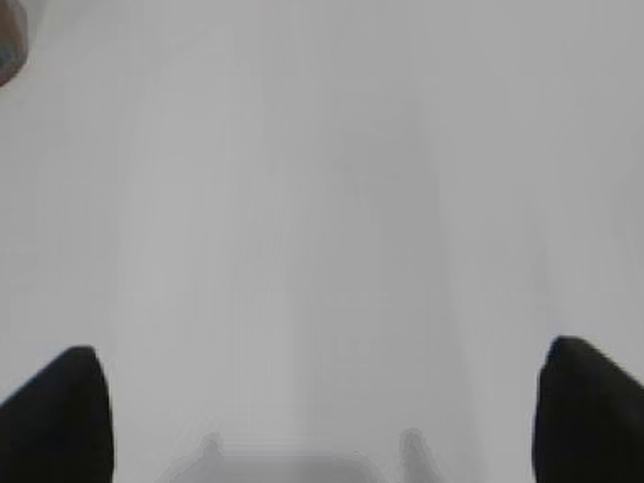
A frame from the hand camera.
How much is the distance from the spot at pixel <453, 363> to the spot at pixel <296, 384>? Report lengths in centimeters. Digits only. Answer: 5.9
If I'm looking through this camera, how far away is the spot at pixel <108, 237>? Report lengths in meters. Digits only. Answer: 0.343
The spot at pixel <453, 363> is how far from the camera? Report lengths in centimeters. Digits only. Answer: 30.6
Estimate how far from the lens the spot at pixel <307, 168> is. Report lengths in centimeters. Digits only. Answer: 36.2
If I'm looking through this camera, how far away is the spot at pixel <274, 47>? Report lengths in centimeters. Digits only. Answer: 40.7
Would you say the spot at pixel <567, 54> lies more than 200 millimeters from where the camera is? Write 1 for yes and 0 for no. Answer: 1
